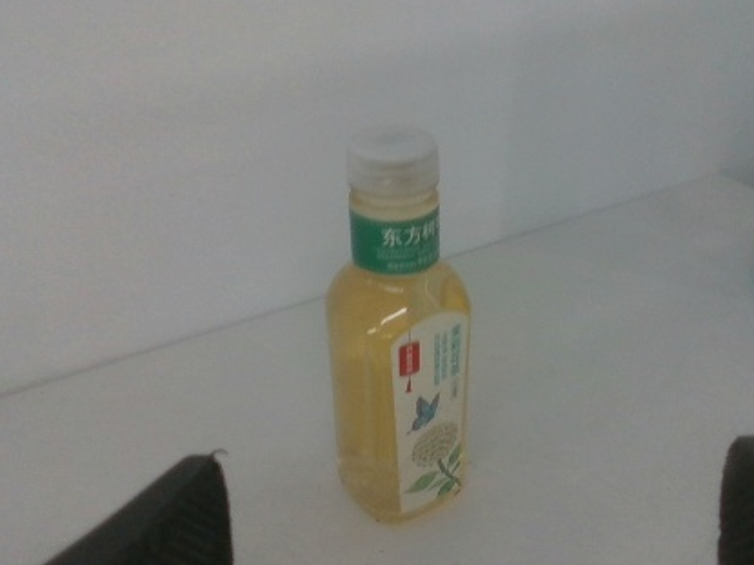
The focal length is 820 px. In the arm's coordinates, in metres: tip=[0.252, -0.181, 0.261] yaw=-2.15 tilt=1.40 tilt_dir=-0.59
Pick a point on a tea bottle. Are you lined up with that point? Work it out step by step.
Tea bottle: pixel (402, 349)
Where the gripper would land if lowered straight down: below the image
Error right in the image ~ -0.019 m
Error up in the image ~ 0.222 m
Image right, in the arm's axes = (cos(yaw), sin(yaw)) = (cos(-2.15), sin(-2.15)) = (-0.547, -0.837)
Image up, in the arm's axes = (-sin(yaw), cos(yaw)) = (0.837, -0.547)
Move = error right * image right + error up * image up = -0.019 * (-0.547, -0.837) + 0.222 * (0.837, -0.547) = (0.196, -0.106) m
Target = tip + move = (0.252, -0.181) + (0.196, -0.106) = (0.448, -0.287) m
Length of the move = sqrt(0.196**2 + (-0.106)**2) = 0.223 m
Lined up (within 0.02 m)? 0.223 >= 0.02, so no
